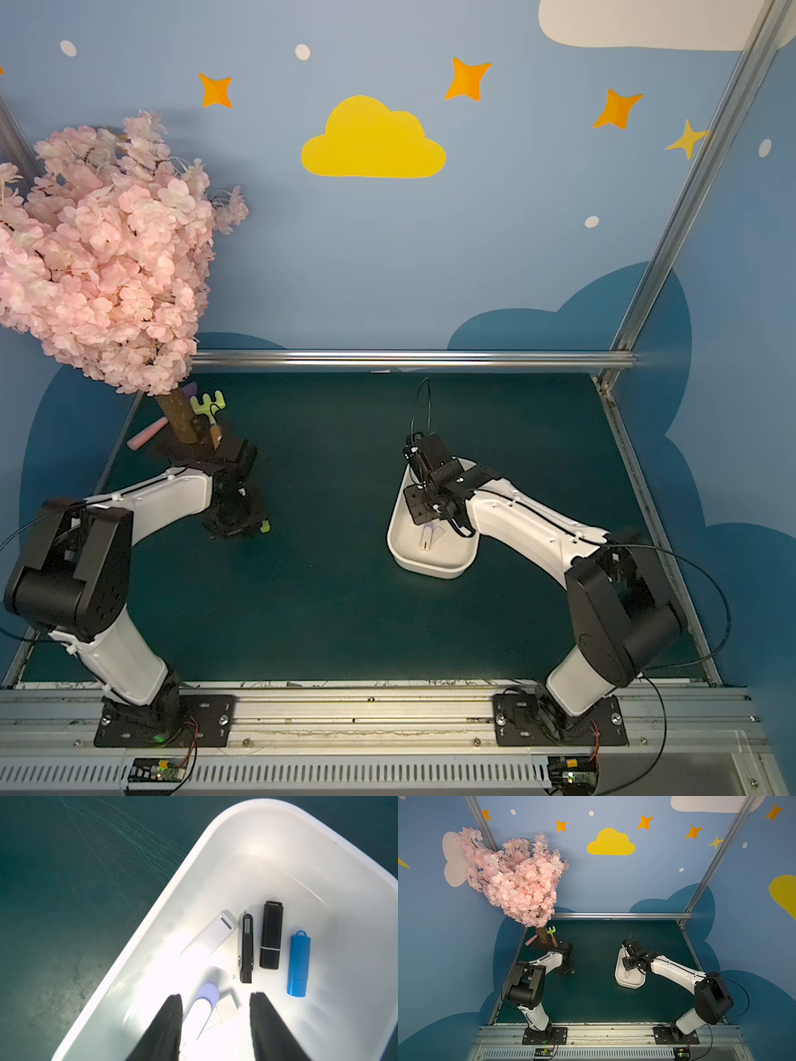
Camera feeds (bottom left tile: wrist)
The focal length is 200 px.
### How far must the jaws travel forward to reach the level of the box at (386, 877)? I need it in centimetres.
6.6 cm.

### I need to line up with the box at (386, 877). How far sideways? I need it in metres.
My estimate is 0.120 m right.

